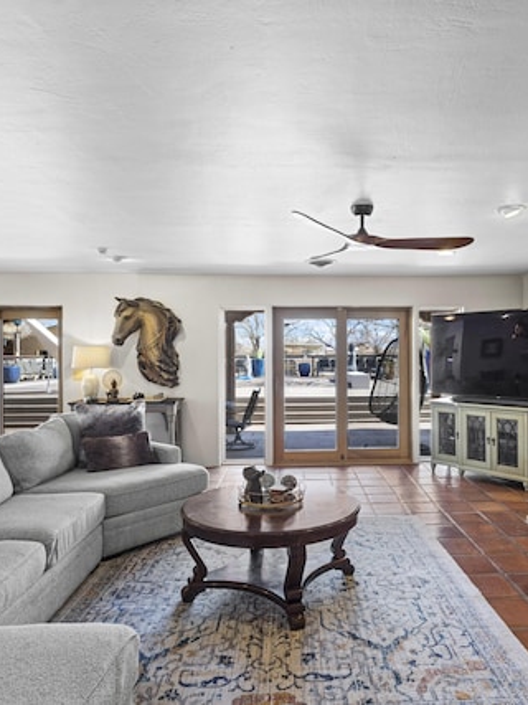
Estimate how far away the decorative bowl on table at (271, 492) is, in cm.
303.5
